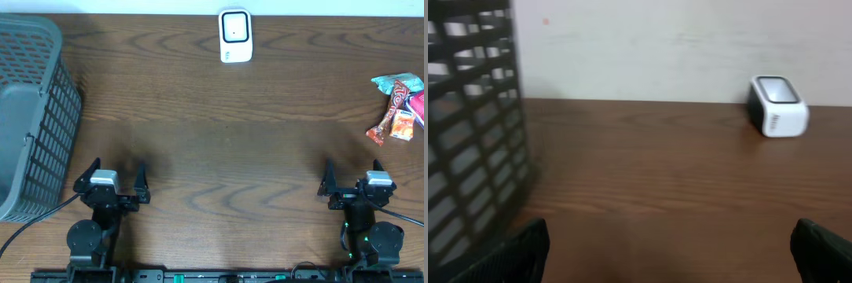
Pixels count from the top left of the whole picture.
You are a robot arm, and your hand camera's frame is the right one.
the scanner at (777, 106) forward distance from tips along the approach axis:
0.368 metres
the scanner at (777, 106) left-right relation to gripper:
right
